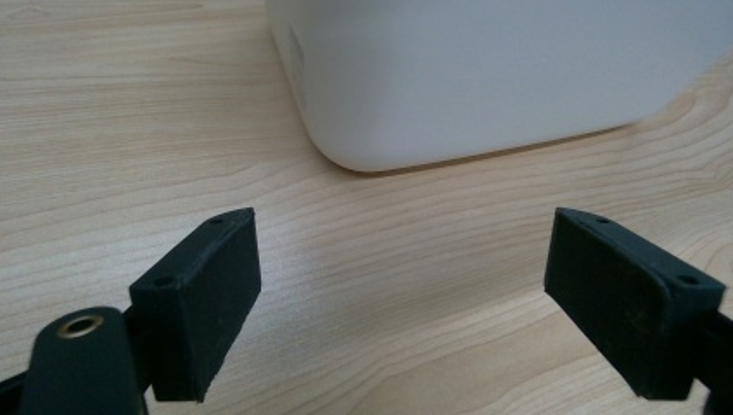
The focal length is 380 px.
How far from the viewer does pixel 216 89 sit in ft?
0.736

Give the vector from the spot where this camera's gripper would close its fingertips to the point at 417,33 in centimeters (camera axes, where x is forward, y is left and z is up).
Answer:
(1.6, -0.7, 6.6)

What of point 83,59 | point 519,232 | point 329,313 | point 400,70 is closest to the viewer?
point 400,70

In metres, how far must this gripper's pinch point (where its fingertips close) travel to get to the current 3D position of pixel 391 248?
0.073

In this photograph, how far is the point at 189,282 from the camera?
6.7 cm

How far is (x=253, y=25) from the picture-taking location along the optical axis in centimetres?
26.3

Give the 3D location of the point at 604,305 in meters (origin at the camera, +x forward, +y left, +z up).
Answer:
(0.078, -0.050, -0.021)

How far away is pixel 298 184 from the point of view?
0.196 metres

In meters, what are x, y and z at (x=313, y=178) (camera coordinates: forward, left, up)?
(0.200, 0.027, 0.015)

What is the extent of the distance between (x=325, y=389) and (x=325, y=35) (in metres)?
0.134

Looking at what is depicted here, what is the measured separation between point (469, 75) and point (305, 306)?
0.391 feet

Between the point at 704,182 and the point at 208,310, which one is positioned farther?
the point at 704,182

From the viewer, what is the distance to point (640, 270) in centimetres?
6.9

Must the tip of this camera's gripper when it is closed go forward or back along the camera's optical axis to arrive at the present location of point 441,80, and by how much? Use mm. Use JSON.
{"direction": "forward", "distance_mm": 38}

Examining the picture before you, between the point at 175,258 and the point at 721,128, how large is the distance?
1.203 ft

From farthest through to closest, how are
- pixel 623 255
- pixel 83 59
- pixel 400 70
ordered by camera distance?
pixel 83 59
pixel 400 70
pixel 623 255

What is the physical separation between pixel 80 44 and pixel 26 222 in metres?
0.127

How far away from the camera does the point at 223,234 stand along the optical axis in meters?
0.082

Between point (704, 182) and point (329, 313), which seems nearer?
point (329, 313)

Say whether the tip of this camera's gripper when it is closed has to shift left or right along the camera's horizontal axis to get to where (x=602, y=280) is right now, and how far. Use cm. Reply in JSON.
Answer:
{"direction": "right", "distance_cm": 3.9}

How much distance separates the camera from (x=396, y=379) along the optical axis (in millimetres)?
152

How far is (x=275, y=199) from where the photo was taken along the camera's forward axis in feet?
0.621

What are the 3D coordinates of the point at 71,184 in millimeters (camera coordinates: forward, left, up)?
(177, 140, 11)

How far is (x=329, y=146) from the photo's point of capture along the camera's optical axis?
18.5 cm

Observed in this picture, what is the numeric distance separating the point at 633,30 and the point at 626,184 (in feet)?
0.350

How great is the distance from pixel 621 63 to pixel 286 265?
18.6 centimetres

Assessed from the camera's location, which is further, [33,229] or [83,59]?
[83,59]
